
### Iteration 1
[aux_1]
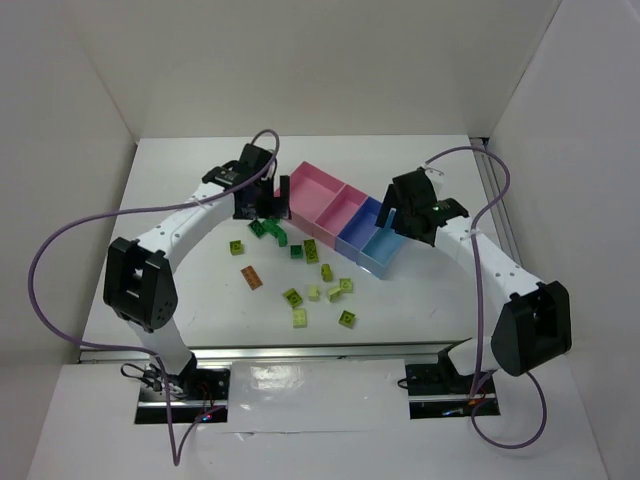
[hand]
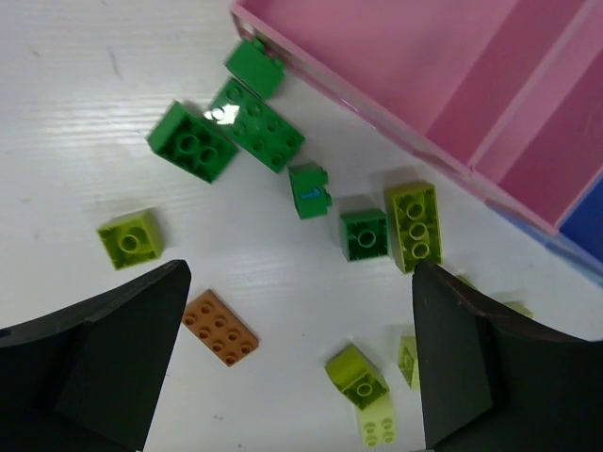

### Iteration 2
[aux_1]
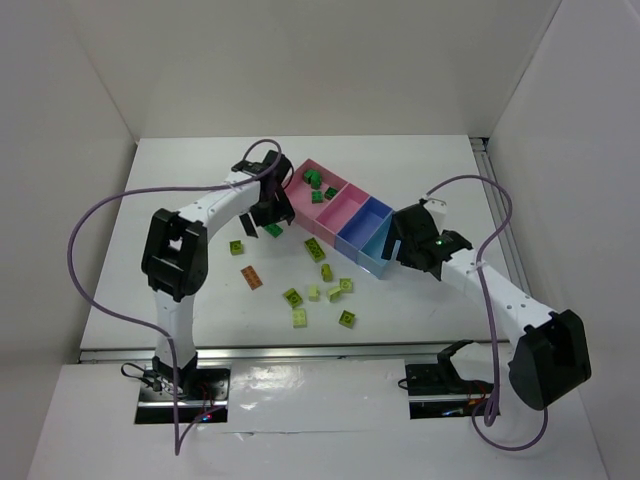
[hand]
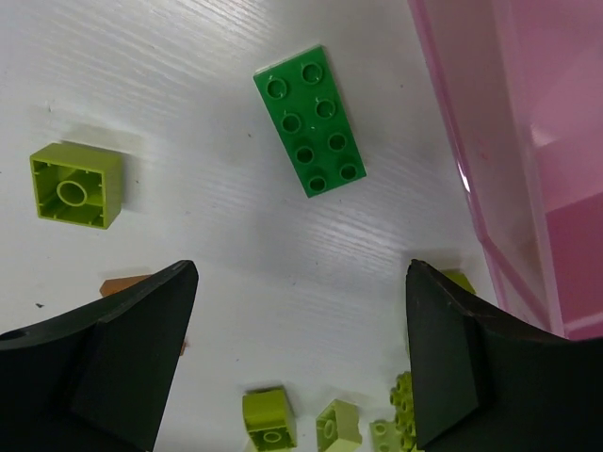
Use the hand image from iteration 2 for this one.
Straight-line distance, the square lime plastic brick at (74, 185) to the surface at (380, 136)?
roughly 14.7 centimetres
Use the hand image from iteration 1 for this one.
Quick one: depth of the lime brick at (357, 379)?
Around 30.7 centimetres.
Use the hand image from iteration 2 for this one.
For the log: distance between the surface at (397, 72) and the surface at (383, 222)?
Roughly 7.8 centimetres in a straight line.
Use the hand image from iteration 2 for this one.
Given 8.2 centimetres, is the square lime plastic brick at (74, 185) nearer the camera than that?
No.
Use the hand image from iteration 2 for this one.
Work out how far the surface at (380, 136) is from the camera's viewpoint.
Looks like 18.0 centimetres.
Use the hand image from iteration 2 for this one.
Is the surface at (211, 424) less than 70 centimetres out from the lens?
Yes.
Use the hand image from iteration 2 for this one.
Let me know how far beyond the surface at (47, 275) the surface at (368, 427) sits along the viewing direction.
Approximately 9.2 centimetres.
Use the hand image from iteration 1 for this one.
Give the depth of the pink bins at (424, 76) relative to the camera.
The camera is 25.3 centimetres from the pink bins at (424, 76).
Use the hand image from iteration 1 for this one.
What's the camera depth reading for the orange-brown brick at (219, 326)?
29.0 centimetres from the camera.
